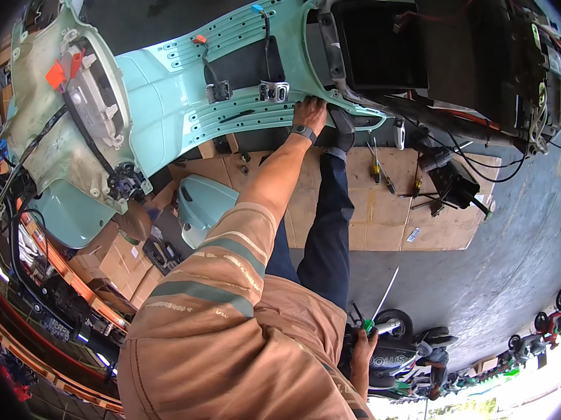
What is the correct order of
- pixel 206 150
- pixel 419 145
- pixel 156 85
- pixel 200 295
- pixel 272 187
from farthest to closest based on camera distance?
pixel 206 150, pixel 419 145, pixel 156 85, pixel 272 187, pixel 200 295

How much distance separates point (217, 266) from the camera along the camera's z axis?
200mm

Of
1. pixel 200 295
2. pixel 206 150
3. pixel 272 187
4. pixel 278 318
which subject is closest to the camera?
pixel 200 295

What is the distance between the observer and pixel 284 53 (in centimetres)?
41.7

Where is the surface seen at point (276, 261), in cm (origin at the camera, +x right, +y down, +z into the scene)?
(-1.1, 12.4, 51.1)

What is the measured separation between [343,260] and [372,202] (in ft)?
2.143

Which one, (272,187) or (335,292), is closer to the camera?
(272,187)

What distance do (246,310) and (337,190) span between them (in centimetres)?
68.9

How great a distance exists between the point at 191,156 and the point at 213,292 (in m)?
1.248

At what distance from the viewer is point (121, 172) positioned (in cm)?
29.7

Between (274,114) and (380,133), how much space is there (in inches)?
22.47

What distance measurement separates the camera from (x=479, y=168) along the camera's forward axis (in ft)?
2.624

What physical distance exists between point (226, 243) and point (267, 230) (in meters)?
0.062

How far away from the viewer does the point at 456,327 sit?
2.002 m

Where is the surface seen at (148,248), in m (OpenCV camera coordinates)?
(-1.444, 0.419, 2.026)

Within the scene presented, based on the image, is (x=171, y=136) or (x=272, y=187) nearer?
(x=272, y=187)

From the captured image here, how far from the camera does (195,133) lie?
0.673 m

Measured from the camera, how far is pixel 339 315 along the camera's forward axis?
49.2 cm

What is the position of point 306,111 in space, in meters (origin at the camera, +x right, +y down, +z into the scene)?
(0.061, -0.241, 0.485)

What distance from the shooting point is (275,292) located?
1.497ft

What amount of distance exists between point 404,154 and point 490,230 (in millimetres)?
964

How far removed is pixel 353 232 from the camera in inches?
51.72

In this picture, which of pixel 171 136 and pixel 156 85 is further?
pixel 171 136
